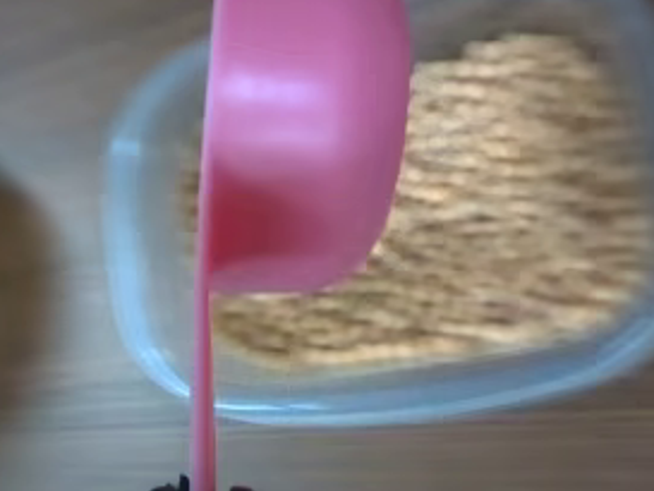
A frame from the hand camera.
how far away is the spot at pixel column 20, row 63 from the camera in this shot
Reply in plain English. From the lens, the spot at pixel column 20, row 63 is about 35.5 centimeters away.
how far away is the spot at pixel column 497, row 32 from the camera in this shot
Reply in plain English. From the lens, the spot at pixel column 497, row 32 is about 23.8 centimeters away.
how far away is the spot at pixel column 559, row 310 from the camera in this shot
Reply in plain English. From the lens, the spot at pixel column 559, row 310 is about 22.7 centimeters away.
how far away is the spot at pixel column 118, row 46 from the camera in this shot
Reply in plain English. From the lens, the spot at pixel column 118, row 46 is about 33.7 centimeters away.
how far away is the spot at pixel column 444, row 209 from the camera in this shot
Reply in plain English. From the lens, the spot at pixel column 444, row 209 is about 24.1 centimeters away.
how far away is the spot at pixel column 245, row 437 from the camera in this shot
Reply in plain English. From the lens, the spot at pixel column 245, row 437 is about 29.8 centimeters away.
